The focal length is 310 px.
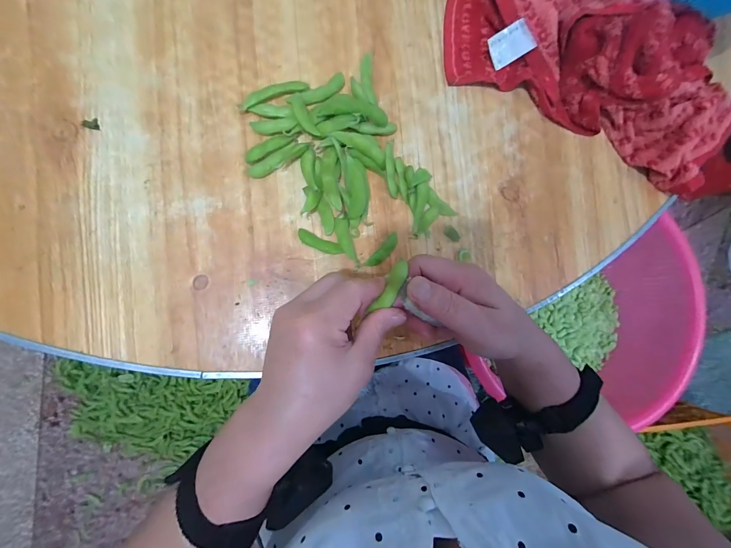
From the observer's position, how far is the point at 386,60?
299mm

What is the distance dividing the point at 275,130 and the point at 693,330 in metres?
0.669

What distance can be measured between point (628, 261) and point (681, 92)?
14.41 inches

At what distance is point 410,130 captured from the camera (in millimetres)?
297

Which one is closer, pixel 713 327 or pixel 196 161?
pixel 196 161

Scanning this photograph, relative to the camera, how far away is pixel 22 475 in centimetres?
81.7

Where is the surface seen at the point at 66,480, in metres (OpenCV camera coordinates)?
(-0.794, 0.548, 0.830)

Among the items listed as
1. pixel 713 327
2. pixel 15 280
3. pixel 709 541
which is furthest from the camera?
pixel 713 327

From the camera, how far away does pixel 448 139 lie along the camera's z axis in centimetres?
30.2

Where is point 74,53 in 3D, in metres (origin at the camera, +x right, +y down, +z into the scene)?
(-0.245, -0.185, 0.263)

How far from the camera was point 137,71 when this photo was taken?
26.9cm

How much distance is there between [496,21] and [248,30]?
234 mm

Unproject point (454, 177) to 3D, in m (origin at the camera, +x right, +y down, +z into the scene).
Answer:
(0.086, -0.093, 0.301)

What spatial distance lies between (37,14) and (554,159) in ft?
1.563

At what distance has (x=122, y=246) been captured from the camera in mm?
261

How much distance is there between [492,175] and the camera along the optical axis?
0.999 feet

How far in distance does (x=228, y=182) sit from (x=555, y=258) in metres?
0.315

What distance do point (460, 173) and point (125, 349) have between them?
13.10 inches

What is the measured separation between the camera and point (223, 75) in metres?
0.277

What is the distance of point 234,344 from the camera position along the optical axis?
266 mm

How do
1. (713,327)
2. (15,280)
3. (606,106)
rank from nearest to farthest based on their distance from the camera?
(15,280), (606,106), (713,327)

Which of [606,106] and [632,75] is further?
[606,106]

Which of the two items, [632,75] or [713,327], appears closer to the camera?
[632,75]
